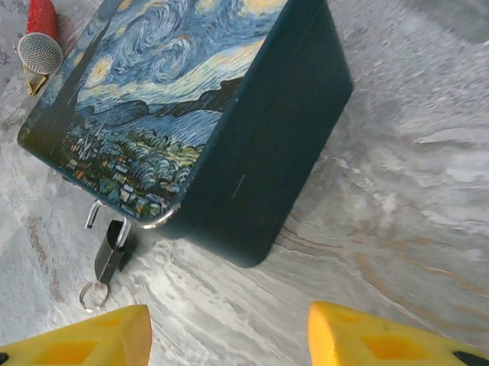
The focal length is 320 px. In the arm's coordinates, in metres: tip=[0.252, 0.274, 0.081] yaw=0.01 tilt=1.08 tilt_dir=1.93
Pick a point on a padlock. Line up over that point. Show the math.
Padlock: at (109, 250)
Going straight down, the gripper lands at: (308, 340)
Gap right in the picture ≈ -0.114 m
Gap up in the picture ≈ 0.059 m
Picture right, in the arm's axes = (cos(yaw), sin(yaw)) = (cos(0.01), sin(0.01)) = (1.000, 0.010)
Picture up, in the arm's axes = (-sin(yaw), cos(yaw)) = (-0.010, 1.000)
Move = gap right × picture right + gap up × picture up = -0.114 × (1.000, 0.010) + 0.059 × (-0.010, 1.000) = (-0.115, 0.058) m
Goal = tip + move = (0.252, 0.274) + (-0.115, 0.058) = (0.137, 0.332) m
Length of the move = √((-0.115)² + 0.058²) = 0.129 m
Lined up to begin with (within 0.02 m)? 0.129 ≥ 0.02, so no
